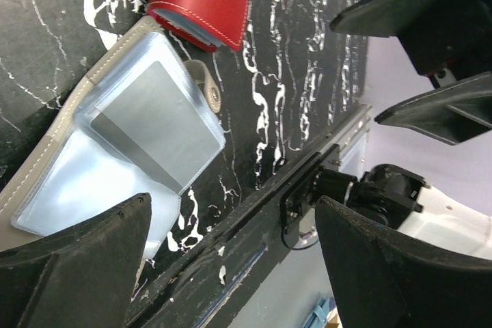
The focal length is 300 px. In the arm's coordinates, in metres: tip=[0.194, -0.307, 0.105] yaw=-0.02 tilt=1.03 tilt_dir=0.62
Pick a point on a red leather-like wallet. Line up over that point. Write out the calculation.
Red leather-like wallet: at (202, 20)
Spot straight below the gripper: (142, 171)
Error right in the image ≈ 0.044 m
Error up in the image ≈ 0.091 m
Image right, in the arm's axes = (cos(yaw), sin(yaw)) = (cos(-0.02), sin(-0.02)) = (1.000, -0.020)
Image up, in the arm's axes = (-sin(yaw), cos(yaw)) = (0.020, 1.000)
Move = error right * image right + error up * image up = 0.044 * (1.000, -0.020) + 0.091 * (0.020, 1.000) = (0.046, 0.090) m
Target = tip + move = (0.194, -0.307) + (0.046, 0.090) = (0.240, -0.217) m
Distance to move = sqrt(0.046^2 + 0.090^2) = 0.101 m
Lined up before moving (within 0.02 m)? 0.101 >= 0.02, so no
